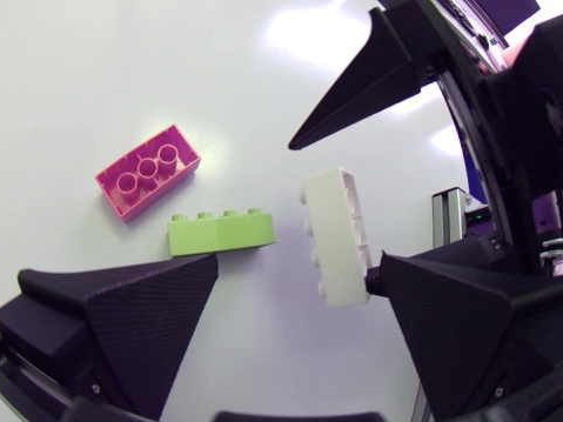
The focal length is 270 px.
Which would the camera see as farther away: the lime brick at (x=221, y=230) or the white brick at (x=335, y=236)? the lime brick
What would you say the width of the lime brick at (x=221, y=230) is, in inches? roughly 0.8 in
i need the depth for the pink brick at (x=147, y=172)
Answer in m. roughly 0.149 m
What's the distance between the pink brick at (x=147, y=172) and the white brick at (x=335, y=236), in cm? roughly 12.0 cm
